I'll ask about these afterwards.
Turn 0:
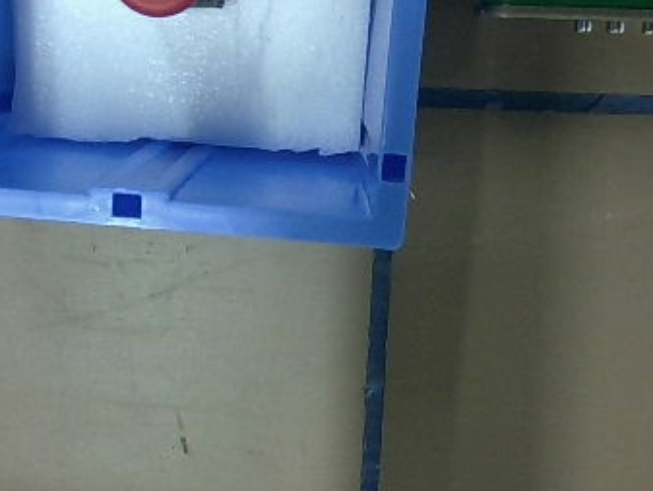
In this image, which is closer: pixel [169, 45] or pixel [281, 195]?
pixel [281, 195]

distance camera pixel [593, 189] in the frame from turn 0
approx. 46.3 cm

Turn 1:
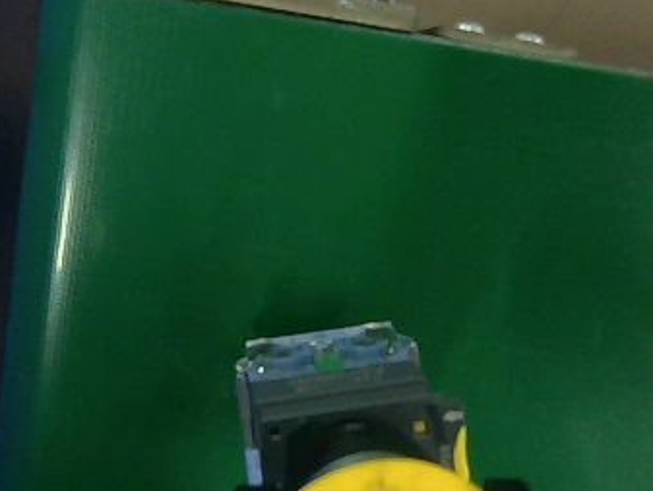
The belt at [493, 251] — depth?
approx. 20.6 cm

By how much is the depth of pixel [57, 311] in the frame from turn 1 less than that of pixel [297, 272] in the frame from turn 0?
27.9 cm

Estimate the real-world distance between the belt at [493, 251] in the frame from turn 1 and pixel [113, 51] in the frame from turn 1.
approx. 9.4 cm

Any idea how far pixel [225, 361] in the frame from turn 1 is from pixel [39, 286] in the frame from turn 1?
approx. 4.3 cm

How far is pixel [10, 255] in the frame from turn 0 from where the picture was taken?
approx. 46.7 cm

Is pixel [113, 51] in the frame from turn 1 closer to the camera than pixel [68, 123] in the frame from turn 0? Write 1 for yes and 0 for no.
1

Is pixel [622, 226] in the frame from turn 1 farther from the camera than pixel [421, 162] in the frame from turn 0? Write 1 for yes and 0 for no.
0

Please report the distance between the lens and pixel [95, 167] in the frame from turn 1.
approx. 18.8 cm

